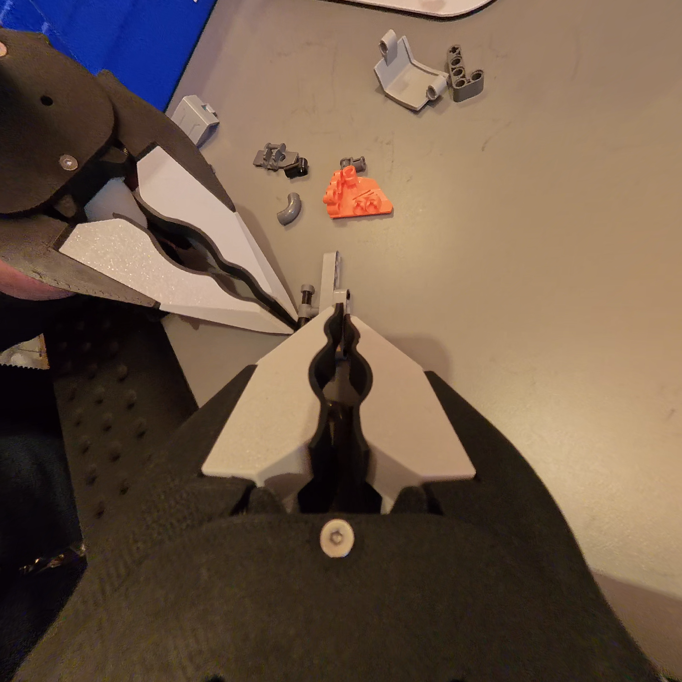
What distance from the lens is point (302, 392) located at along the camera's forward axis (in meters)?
0.08

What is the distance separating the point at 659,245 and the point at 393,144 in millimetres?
137

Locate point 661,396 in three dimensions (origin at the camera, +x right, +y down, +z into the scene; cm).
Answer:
(11.6, 2.0, 10.4)

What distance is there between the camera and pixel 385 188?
6.62 inches

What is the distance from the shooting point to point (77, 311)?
0.23 m

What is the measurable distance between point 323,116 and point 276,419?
0.22m

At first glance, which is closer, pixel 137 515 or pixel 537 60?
pixel 137 515

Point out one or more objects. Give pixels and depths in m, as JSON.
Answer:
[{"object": "grey curved panel", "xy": [406, 79], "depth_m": 0.176}, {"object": "beam", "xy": [331, 271], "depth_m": 0.163}, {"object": "dark L-beam", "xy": [463, 75], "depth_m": 0.156}]

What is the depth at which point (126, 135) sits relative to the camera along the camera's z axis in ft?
0.41

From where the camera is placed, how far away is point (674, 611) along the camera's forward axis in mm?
91

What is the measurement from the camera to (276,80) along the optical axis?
22.8cm

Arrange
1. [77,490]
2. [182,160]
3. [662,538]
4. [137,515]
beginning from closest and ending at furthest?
[137,515] < [662,538] < [182,160] < [77,490]

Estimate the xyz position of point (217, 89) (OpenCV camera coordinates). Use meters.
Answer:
(-0.111, -0.226, 0.257)

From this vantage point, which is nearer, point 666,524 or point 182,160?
point 666,524

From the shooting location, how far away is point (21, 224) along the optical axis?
111mm

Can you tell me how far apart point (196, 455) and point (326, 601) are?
42 mm

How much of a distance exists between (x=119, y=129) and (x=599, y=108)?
21.6 cm

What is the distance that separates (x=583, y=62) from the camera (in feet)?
0.46
